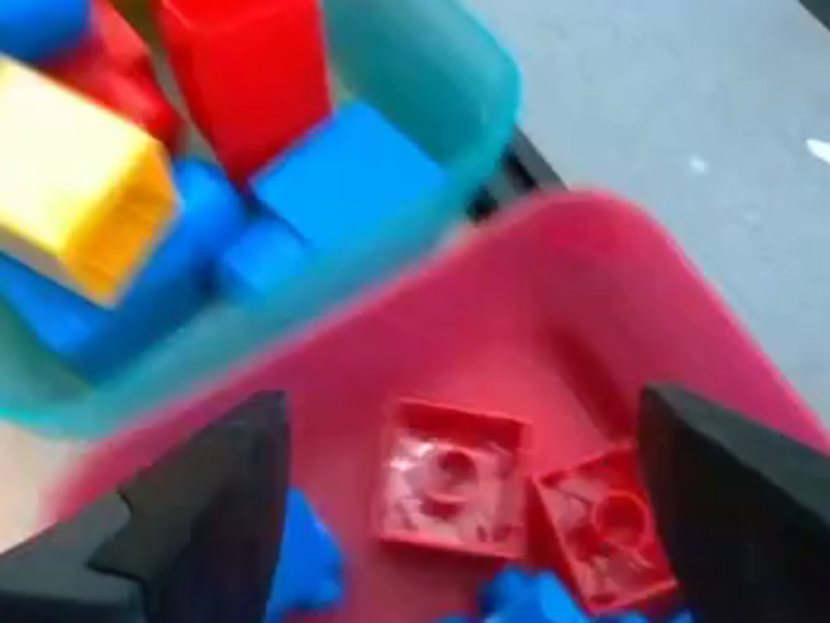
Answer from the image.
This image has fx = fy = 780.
Cropping slivers off the image's lower edge, which object is lost sooner, the blue block near [357, 170] or the red block near [234, 1]? Answer: the blue block
Splitting the image down the middle and listing items per half, on which half's list, left or right, does the red block near [234, 1] appear? Answer: left
Which way should the camera pan to bring the red block near [234, 1] to the middle of the frame: right or left? Answer: left
When the small blue brick near [98, 336] is spotted before the blue block near [357, 170] during a straight side-to-side glance across the photo, toward which side, right or left, is the glance moving? Answer: right
If a grasp were aimed at the exact centre of this view, on which side of the gripper would the small blue brick near [98, 336] be, right or left? Answer: left
